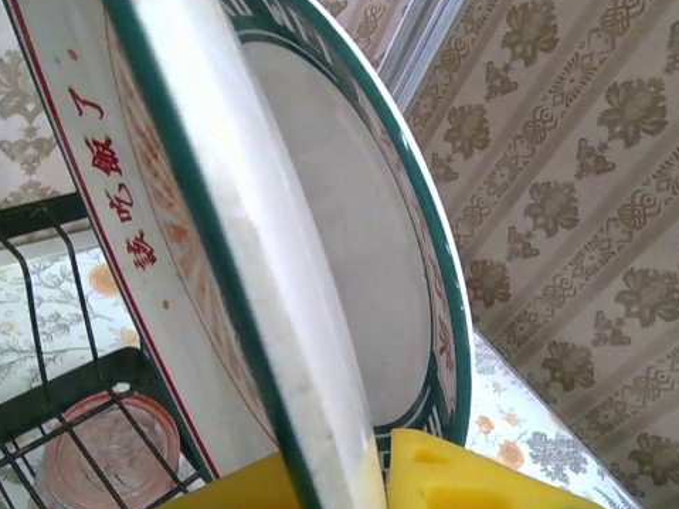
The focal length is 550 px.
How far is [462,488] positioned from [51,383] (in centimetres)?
36.9

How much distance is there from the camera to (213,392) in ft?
0.647

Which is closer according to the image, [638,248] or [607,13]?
[607,13]

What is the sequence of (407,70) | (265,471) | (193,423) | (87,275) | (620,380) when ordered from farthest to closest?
(407,70), (620,380), (87,275), (193,423), (265,471)

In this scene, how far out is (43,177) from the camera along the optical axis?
49.9 cm

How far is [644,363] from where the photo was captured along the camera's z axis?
59.1 centimetres

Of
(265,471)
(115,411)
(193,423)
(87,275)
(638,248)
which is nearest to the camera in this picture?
(265,471)

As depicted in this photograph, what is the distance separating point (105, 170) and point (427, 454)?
0.165 m

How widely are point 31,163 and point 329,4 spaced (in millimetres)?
322

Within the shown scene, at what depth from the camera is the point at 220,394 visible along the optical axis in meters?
0.193

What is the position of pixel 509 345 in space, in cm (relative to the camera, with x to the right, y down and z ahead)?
(22.2, 11.8, 71.1)

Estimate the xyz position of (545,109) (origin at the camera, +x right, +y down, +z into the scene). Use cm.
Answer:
(22.6, -15.9, 59.7)

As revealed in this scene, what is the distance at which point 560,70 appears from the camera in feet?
1.883

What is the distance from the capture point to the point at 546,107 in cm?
59.6

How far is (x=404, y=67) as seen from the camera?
0.677 meters

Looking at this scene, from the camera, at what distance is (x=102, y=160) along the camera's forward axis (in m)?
0.198

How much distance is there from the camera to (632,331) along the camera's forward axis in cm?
59.0

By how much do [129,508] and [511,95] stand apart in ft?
1.818

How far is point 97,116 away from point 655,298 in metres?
0.568

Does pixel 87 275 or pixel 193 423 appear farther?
pixel 87 275

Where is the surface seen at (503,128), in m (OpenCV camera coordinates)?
(0.192, -0.148, 0.637)

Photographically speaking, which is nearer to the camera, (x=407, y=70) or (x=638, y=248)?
(x=638, y=248)

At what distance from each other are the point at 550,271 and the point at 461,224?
130 mm
